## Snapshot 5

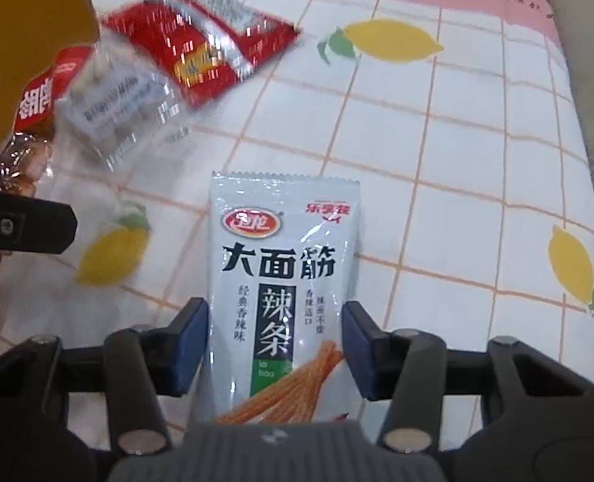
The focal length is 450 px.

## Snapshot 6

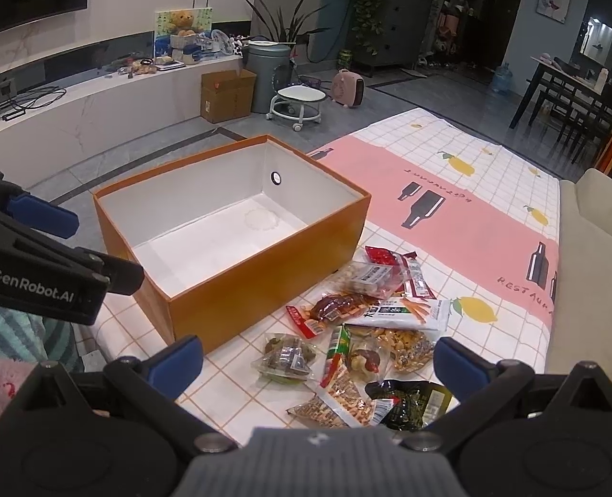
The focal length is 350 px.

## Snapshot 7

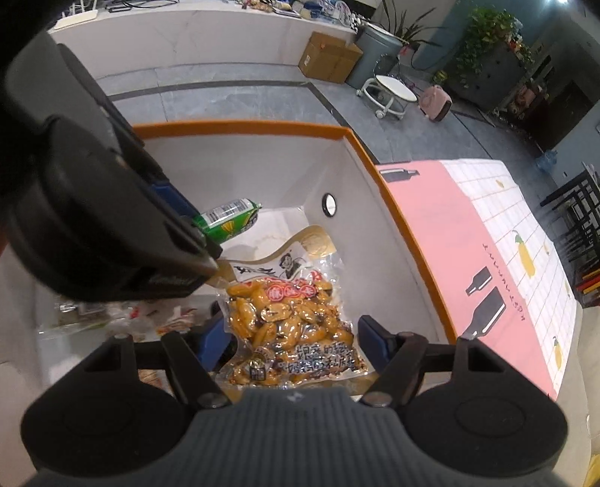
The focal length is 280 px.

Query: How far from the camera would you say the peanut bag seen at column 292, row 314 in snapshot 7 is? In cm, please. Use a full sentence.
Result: The estimated depth of the peanut bag seen at column 292, row 314 in snapshot 7 from the camera is 14.1 centimetres.
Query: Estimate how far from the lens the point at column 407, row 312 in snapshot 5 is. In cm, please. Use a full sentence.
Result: The camera is separated from the point at column 407, row 312 in snapshot 5 by 19.1 centimetres.
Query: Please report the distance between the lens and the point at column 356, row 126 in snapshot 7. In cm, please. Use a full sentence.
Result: The image puts the point at column 356, row 126 in snapshot 7 at a depth of 118.2 centimetres.
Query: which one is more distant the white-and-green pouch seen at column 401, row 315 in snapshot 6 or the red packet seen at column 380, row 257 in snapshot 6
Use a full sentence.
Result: Of the white-and-green pouch seen at column 401, row 315 in snapshot 6 and the red packet seen at column 380, row 257 in snapshot 6, the one farther from the camera is the red packet.
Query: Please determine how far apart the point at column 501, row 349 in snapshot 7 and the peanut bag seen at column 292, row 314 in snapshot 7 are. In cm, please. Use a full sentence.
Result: The vector from the point at column 501, row 349 in snapshot 7 to the peanut bag seen at column 292, row 314 in snapshot 7 has a length of 39.0 centimetres.
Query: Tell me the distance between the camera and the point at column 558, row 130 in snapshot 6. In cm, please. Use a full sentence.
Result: The camera is separated from the point at column 558, row 130 in snapshot 6 by 326.1 centimetres.
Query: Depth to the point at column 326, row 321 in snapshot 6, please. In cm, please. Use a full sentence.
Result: The depth at the point at column 326, row 321 in snapshot 6 is 41.5 centimetres.
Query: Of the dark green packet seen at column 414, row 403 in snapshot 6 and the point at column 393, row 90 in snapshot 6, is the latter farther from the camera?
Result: Yep
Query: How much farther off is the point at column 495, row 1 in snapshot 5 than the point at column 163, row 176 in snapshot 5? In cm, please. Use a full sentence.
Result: With the point at column 163, row 176 in snapshot 5 set to zero depth, the point at column 495, row 1 in snapshot 5 sits at 7.4 centimetres.
